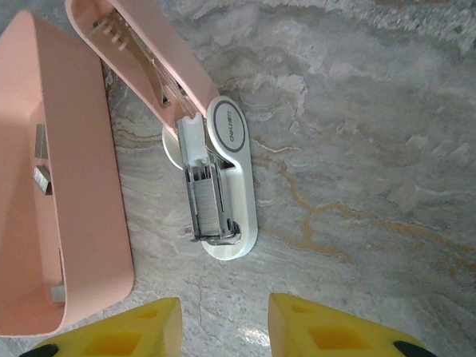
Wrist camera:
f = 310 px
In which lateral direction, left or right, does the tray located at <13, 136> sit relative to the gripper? Left, as far as I can tell.
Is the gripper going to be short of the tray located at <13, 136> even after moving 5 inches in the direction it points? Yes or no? Yes
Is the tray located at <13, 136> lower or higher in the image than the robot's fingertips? The tray located at <13, 136> is higher in the image.
